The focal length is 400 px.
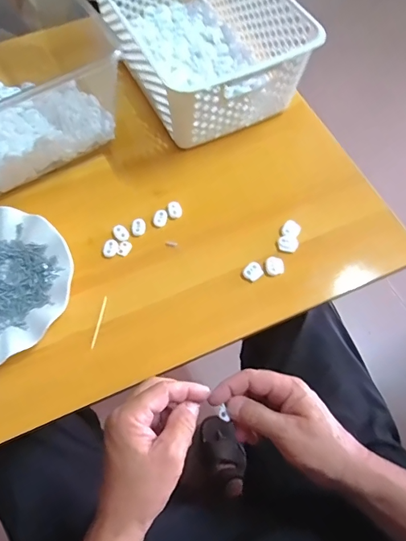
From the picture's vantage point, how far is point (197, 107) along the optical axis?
475 millimetres

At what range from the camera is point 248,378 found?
14.85 inches

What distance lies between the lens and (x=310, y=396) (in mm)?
371

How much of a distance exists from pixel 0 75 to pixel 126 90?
0.202 metres

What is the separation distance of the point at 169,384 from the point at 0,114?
1.442 feet

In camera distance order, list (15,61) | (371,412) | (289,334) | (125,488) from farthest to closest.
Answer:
(15,61) > (289,334) > (371,412) > (125,488)

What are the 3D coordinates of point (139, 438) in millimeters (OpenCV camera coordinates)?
(-52, 135, 316)

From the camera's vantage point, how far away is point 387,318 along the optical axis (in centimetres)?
93.6

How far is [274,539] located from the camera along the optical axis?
0.400 m

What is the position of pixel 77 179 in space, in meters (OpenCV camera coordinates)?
(-0.165, -0.119, 0.513)

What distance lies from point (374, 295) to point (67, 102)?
0.763 meters

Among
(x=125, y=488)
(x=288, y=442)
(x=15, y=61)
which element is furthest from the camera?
(x=15, y=61)

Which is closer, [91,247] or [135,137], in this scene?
[91,247]

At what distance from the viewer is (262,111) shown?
1.766ft

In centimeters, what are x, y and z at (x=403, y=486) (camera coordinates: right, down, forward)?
(16.2, 17.6, 33.4)

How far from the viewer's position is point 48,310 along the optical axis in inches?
16.57

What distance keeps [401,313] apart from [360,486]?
687 mm

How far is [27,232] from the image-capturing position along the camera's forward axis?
1.512ft

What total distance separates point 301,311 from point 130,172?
0.286m

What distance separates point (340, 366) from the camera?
496mm

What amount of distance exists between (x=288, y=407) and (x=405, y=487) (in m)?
0.106

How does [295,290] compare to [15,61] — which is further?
[15,61]
